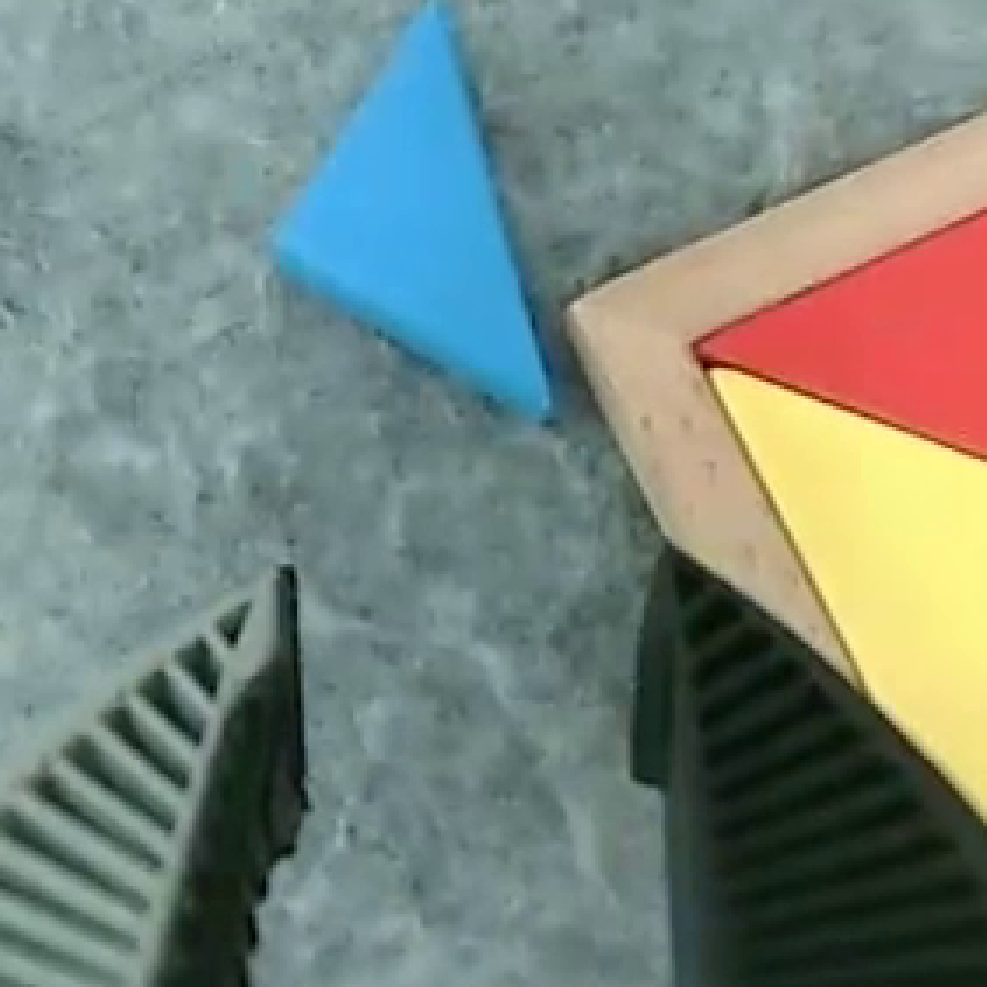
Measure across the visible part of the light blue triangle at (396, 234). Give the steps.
Physical span: about 2.2 cm
Edge pixels: (286, 265), (499, 206)
Apparent span = sqrt((499 - 286)^2 + (265 - 206)^2) = 221 px
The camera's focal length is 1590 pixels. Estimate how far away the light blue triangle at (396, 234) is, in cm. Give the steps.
Depth = focal length * physical span / apparent span = 1590 * 2.2 / 221 = 15.8 cm
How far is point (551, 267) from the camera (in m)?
0.17
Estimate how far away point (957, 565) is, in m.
0.16
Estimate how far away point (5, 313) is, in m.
0.16
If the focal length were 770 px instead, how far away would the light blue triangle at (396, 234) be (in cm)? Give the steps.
Depth = focal length * physical span / apparent span = 770 * 2.2 / 221 = 7.7 cm
